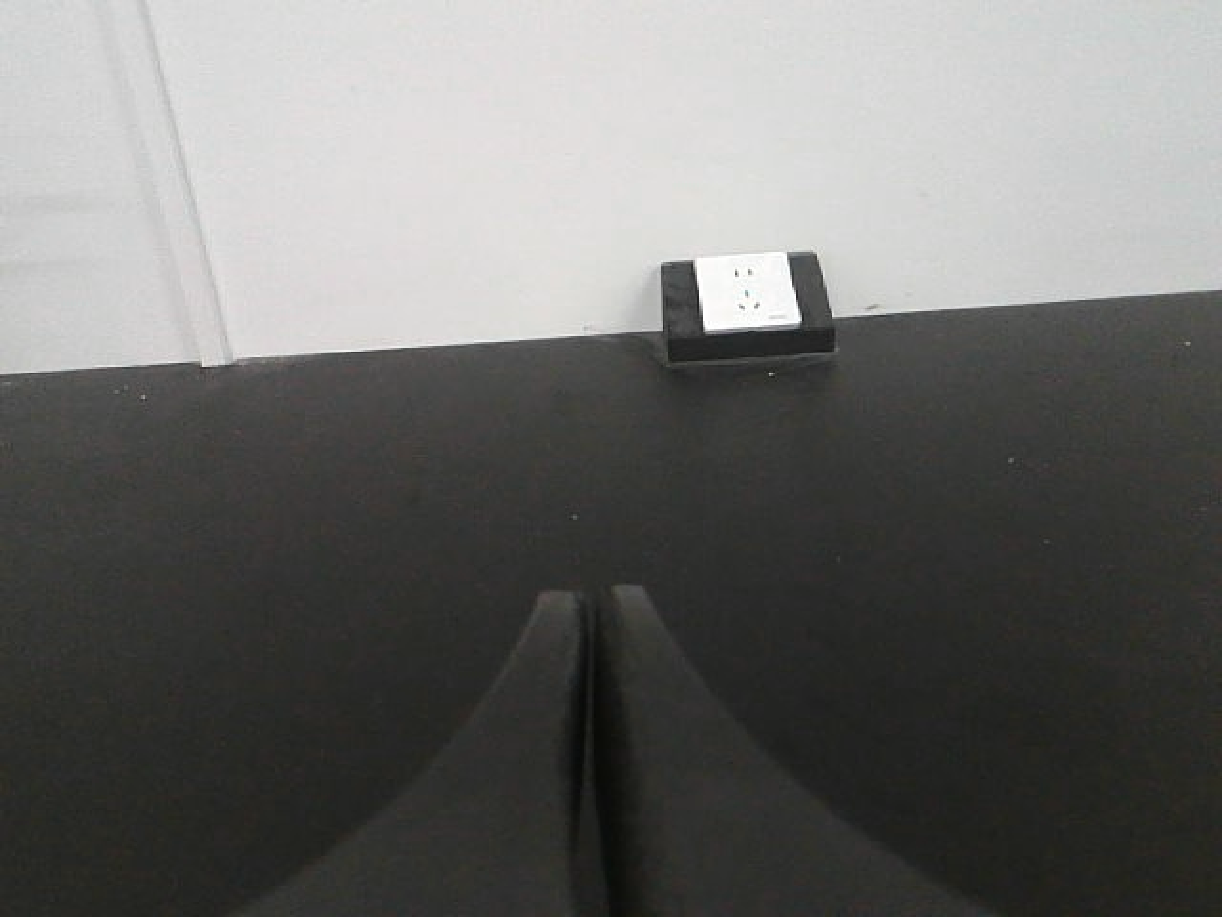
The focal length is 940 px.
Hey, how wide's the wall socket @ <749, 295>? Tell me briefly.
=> About 0.083m across.
